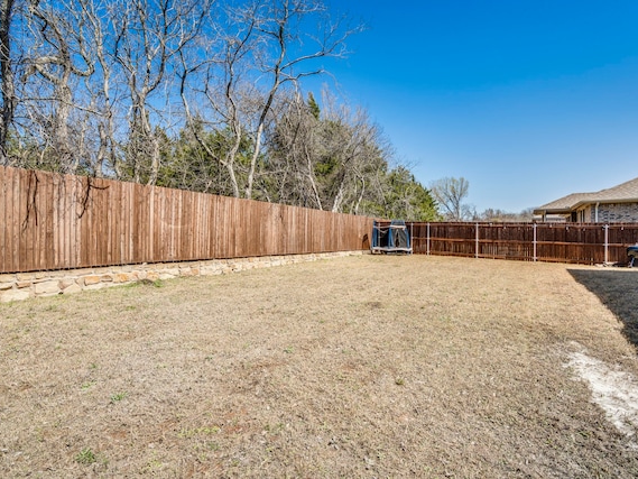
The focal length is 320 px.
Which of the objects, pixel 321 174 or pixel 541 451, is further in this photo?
pixel 321 174

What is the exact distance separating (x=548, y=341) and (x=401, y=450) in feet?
8.13

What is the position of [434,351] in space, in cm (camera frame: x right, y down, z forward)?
(106, 103, 297)

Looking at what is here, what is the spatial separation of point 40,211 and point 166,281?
237 centimetres

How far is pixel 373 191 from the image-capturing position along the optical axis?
18871 mm

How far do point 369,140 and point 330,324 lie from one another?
14975 mm

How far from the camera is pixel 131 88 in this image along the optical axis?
854cm

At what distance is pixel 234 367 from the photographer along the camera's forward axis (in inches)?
104

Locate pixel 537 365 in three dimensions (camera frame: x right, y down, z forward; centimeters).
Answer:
(182, 105, 267)

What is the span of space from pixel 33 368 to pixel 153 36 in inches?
355

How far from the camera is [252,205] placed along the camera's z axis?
29.1 feet

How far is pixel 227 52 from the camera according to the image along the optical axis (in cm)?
1027

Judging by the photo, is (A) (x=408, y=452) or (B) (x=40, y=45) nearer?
(A) (x=408, y=452)

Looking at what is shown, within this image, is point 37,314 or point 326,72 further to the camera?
point 326,72

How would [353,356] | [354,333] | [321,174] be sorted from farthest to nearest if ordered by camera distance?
[321,174]
[354,333]
[353,356]

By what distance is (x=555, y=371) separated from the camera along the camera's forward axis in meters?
2.54

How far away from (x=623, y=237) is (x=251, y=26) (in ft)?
45.4

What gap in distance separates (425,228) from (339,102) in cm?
781

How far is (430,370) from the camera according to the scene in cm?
257

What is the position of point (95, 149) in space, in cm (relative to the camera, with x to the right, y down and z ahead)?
(-555, -223, 818)

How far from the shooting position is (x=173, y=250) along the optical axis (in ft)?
22.3

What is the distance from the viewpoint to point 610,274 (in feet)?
27.7

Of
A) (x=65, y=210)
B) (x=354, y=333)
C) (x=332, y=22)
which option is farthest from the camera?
(x=332, y=22)
